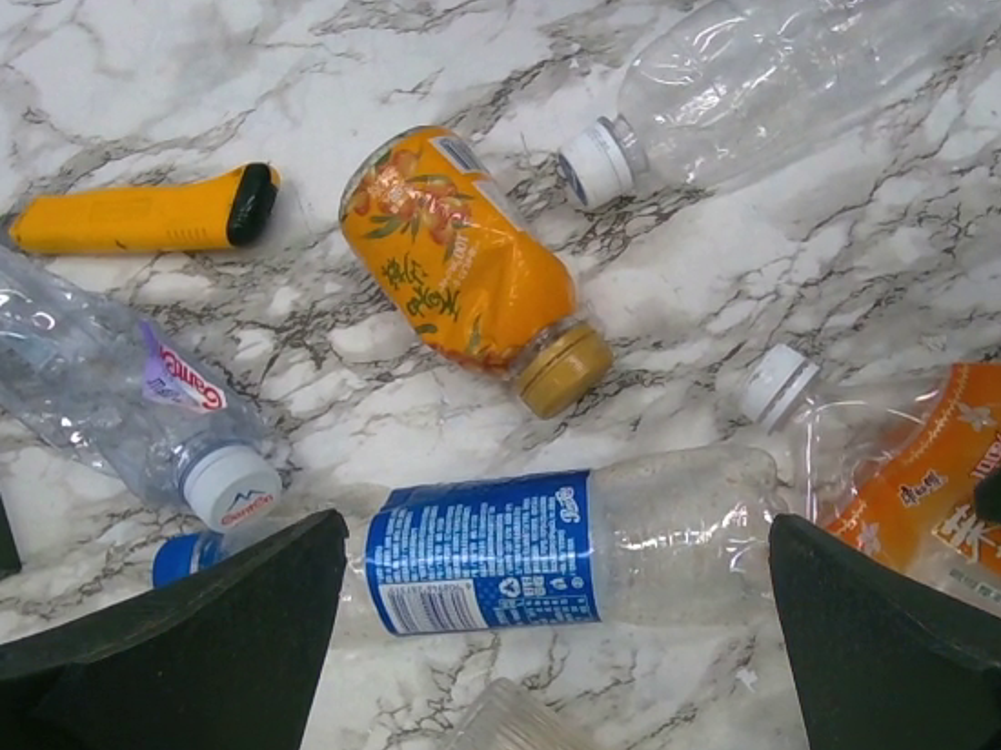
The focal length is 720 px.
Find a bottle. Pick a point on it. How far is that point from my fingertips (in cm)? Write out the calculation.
Where the fingertips would meet: pixel (555, 531), depth ≈ 14.9 cm
Bottle: pixel (91, 375), depth ≈ 29.1 cm
Forward = object depth − fingertip depth = 29.1 − 14.9 = 14.2 cm
Right of the fingertips ≈ -19.8 cm
Down from the fingertips ≈ -4.5 cm
Straight-line distance = √(forward² + right² + down²) = √(14.2² + (-19.8)² + (-4.5)²) = 24.8 cm
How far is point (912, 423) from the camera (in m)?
0.245
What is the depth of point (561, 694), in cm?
28.1
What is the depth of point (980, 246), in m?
0.309
